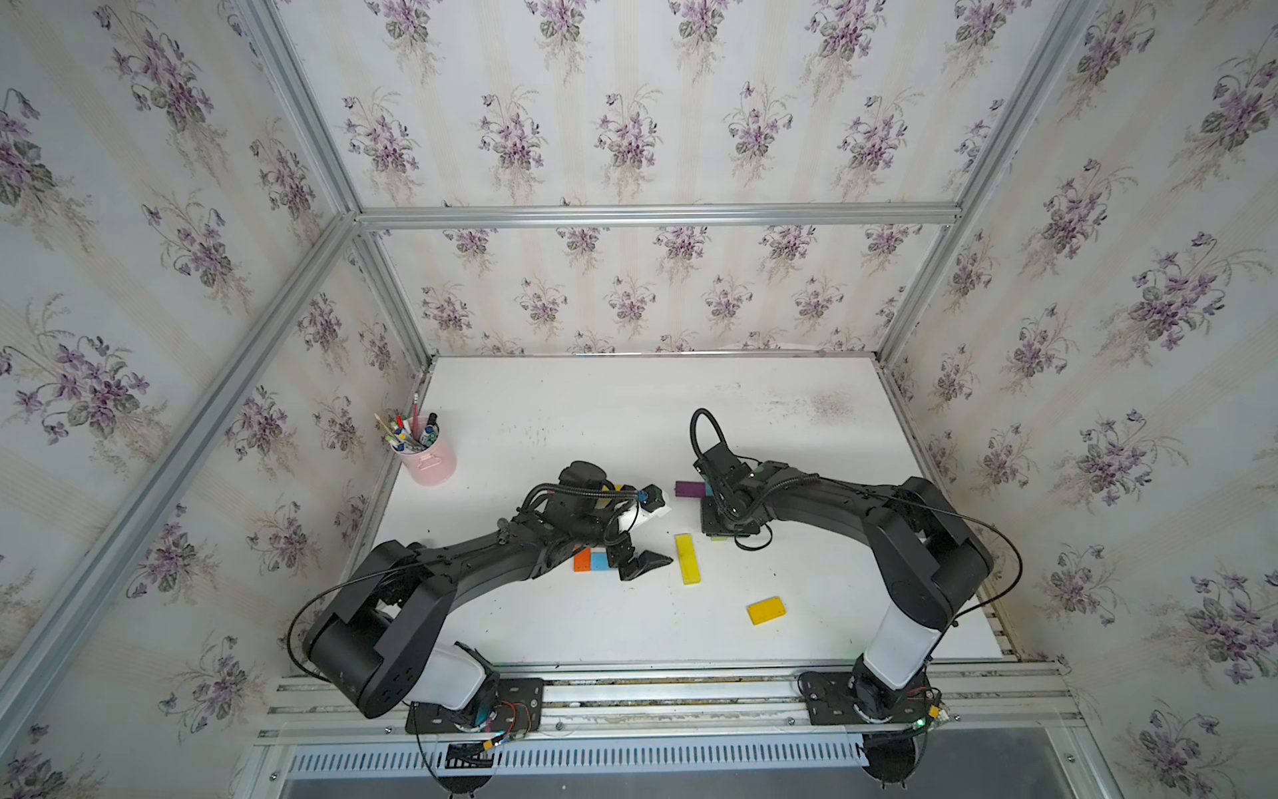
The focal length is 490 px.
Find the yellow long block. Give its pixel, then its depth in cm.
(690, 567), 88.4 cm
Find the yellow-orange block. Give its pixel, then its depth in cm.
(766, 610), 83.9 cm
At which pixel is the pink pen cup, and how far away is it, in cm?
(434, 465), 94.8 cm
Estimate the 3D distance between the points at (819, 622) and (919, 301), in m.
0.764
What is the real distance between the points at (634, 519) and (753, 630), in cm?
32.5
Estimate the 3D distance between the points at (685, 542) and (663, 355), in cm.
53.0
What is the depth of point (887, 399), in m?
1.157
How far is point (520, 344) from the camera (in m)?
1.245
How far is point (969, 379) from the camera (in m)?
0.996
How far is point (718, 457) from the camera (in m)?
0.764
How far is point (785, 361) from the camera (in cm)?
124.8
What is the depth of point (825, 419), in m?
1.117
